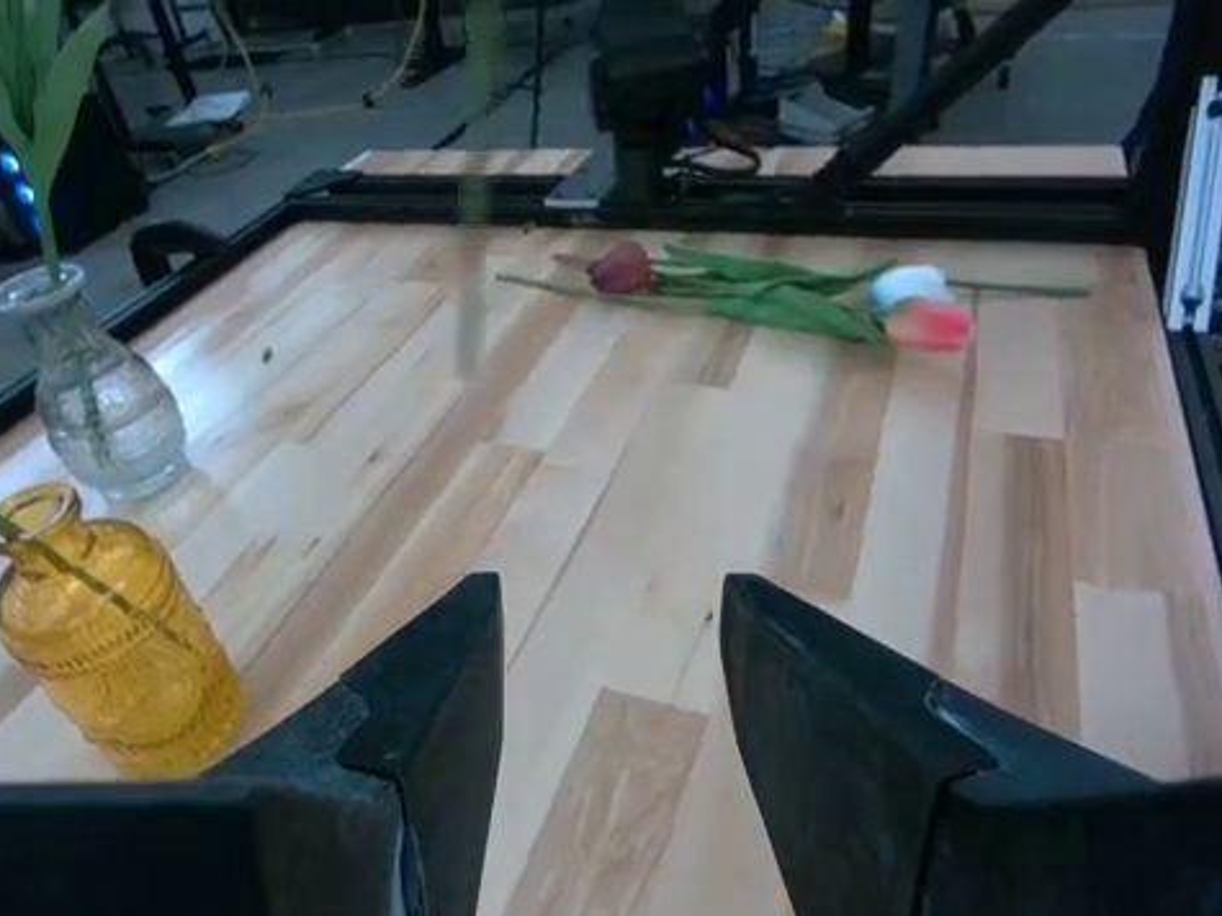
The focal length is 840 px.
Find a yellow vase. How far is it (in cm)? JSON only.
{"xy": [129, 665], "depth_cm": 31.2}
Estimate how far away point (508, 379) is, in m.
0.55
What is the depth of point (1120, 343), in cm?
47.9
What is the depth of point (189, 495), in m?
0.51
